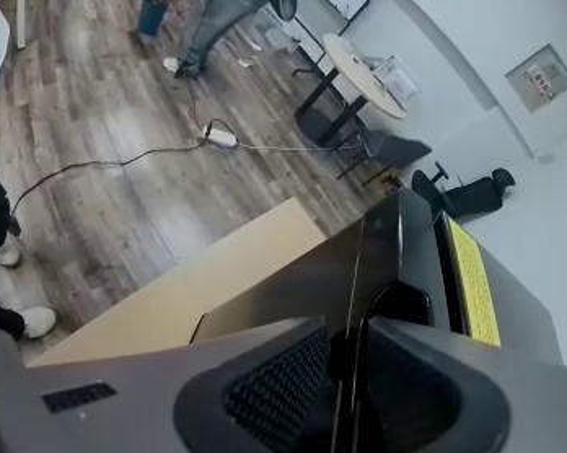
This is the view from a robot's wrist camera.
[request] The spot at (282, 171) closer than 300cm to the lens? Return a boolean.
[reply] true
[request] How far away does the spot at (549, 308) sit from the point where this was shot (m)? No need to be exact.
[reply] 0.64m
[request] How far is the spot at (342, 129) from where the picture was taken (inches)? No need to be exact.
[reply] 100in
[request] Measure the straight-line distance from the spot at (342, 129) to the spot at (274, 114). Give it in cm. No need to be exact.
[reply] 87cm
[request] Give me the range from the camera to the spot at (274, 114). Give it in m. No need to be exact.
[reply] 2.09m
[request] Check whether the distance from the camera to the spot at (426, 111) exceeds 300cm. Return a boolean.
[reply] false
